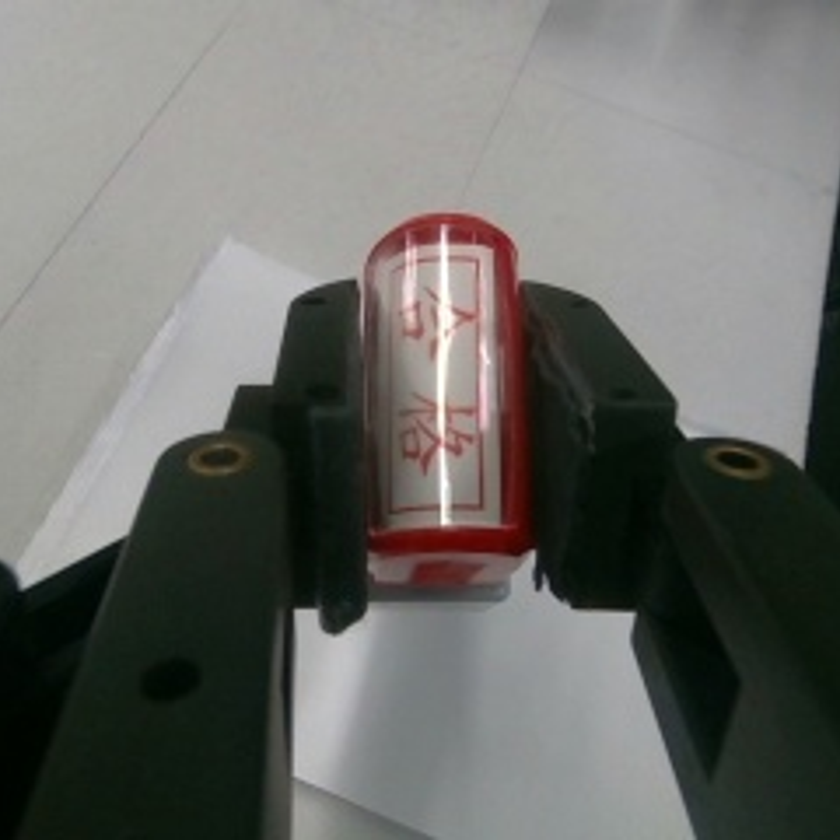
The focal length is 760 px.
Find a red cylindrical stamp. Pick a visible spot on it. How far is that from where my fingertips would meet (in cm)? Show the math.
Where the fingertips would meet: at (418, 387), depth ≈ 10.8 cm
Red cylindrical stamp: at (439, 288), depth ≈ 10.4 cm
Ahead = object depth − fingertip depth = 10.4 − 10.8 = -0.4 cm
Right of the fingertips ≈ 0.3 cm
Down from the fingertips ≈ -1.3 cm
Distance = √(ahead² + right² + down²) = √((-0.4)² + 0.3² + (-1.3)²) = 1.4 cm
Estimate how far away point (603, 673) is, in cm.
16.7
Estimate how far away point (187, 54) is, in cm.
23.4
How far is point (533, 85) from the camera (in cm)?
24.5
